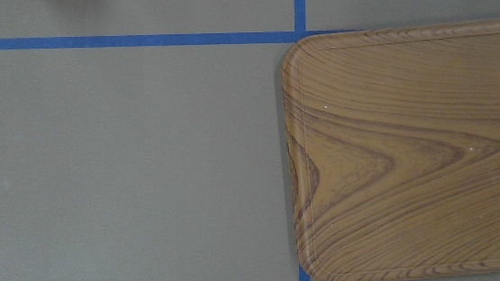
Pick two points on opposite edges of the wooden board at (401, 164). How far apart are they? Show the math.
Real span ≈ 21.1 cm
Edge pixels: (391, 30), (411, 278)
Span in the image = √((411 - 391)² + (278 - 30)²) = 249 px
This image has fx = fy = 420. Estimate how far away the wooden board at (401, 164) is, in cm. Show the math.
Distance = focal length × real span / span in the image = 420 × 21.1 / 249 = 35.6 cm
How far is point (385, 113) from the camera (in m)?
0.35
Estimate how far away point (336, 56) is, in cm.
35.5
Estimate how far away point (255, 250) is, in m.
0.37
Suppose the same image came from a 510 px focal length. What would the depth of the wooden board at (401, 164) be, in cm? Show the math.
Distance = focal length × real span / span in the image = 510 × 21.1 / 249 = 43.2 cm
